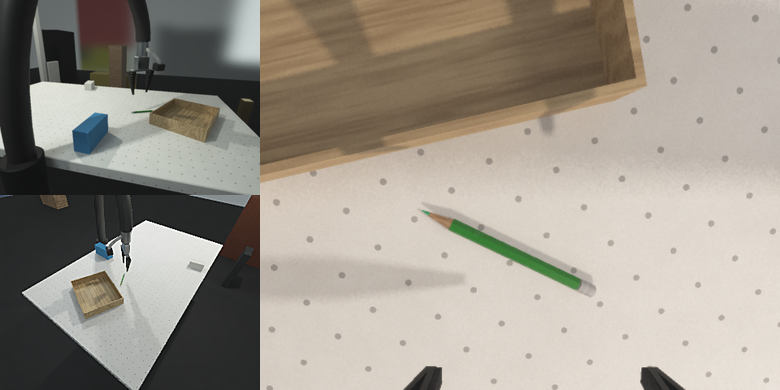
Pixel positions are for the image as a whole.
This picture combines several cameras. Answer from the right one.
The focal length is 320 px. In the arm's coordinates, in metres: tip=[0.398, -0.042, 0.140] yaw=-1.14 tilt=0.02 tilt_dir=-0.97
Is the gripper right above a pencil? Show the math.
Pencil: pixel (515, 254)
Going straight down, the gripper lands at: (527, 280)
Error right in the image ≈ -0.007 m
Error up in the image ≈ 0.018 m
Image right, in the arm's axes = (cos(yaw), sin(yaw)) = (cos(-1.14), sin(-1.14)) = (0.418, -0.909)
Image up, in the arm's axes = (-sin(yaw), cos(yaw)) = (0.909, 0.418)
Move = error right × image right + error up × image up = -0.007 × (0.418, -0.909) + 0.018 × (0.909, 0.418) = (0.013, 0.014) m
Goal = tip + move = (0.398, -0.042) + (0.013, 0.014) = (0.411, -0.028) m
Length of the move = √(0.013² + 0.014²) = 0.019 m
Lined up (within 0.02 m)? 0.019 < 0.02, so yes
